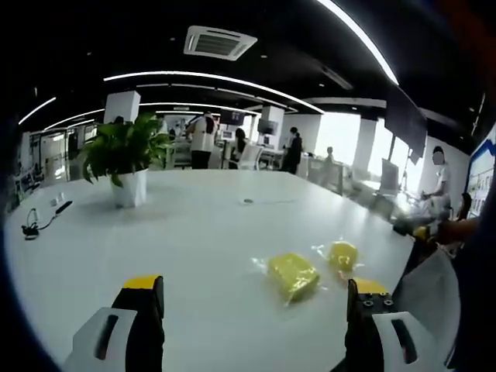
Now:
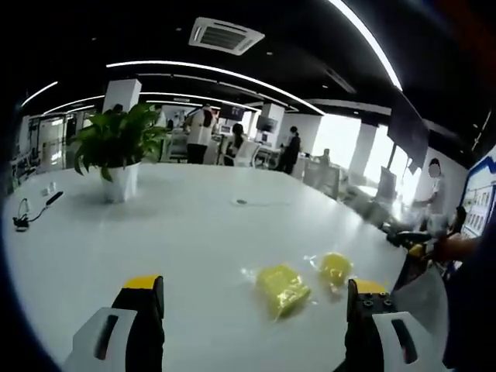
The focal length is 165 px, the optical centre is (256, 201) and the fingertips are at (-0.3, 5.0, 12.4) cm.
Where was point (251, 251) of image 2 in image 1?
[260, 244]
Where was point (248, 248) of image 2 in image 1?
[257, 241]
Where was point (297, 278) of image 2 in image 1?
[307, 265]
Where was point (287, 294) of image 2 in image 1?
[298, 281]
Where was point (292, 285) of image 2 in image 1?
[302, 271]
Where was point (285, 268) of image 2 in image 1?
[294, 256]
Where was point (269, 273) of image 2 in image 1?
[279, 261]
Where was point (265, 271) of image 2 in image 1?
[275, 259]
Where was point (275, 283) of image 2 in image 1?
[285, 270]
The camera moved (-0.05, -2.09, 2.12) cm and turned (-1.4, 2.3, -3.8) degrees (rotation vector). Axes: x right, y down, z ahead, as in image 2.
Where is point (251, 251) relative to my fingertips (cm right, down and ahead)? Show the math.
Same point in image 1: (260, 244)
Lens distortion: too large to triangulate
Depth: about 35.8 cm
Right of the camera: about -1.0 cm
Down from the camera: about 11.2 cm
From the fingertips = (right, down, depth) - fingertips = (-1.0, 11.2, 35.8) - (-0.3, 5.0, 12.4) = (-0.7, 6.2, 23.4) cm
Between the fingers? no
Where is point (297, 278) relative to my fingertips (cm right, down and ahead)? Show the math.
Same point in image 1: (307, 265)
Lens distortion: too large to triangulate
Depth: about 27.5 cm
Right of the camera: about 7.8 cm
Down from the camera: about 14.3 cm
From the fingertips = (right, down, depth) - fingertips = (7.8, 14.3, 27.5) - (-0.3, 5.0, 12.4) = (8.1, 9.3, 15.1) cm
Between the fingers? no
